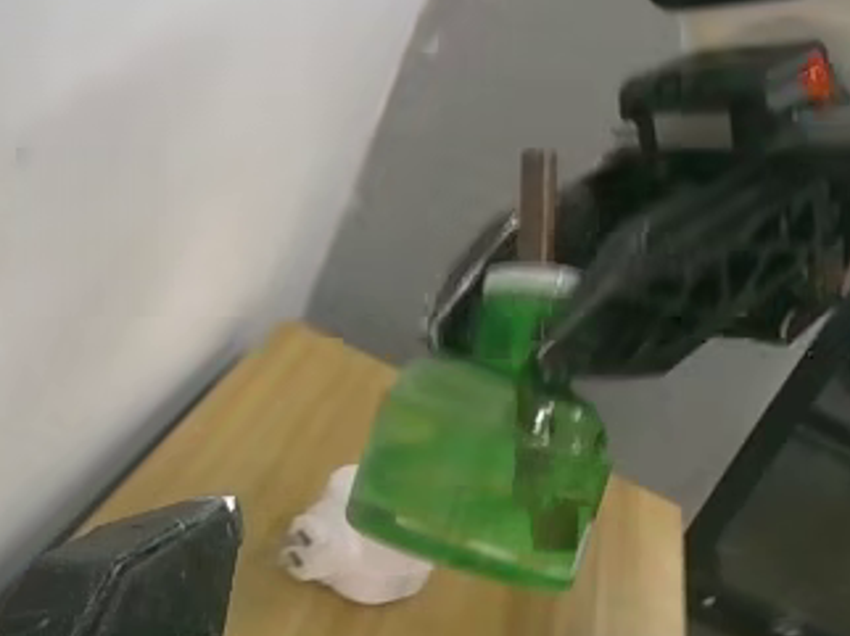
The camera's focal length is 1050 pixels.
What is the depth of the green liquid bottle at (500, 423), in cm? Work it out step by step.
True size ≈ 6.4 cm
Edges: (453, 565), (553, 264)
Apparent size = √((553 − 453)² + (565 − 264)²) = 317 px
Distance from the camera = focal length × true size ÷ apparent size = 1050 × 6.4 ÷ 317 = 21.2 cm
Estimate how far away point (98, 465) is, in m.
0.484
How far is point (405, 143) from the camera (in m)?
0.720
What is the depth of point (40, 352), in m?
0.376
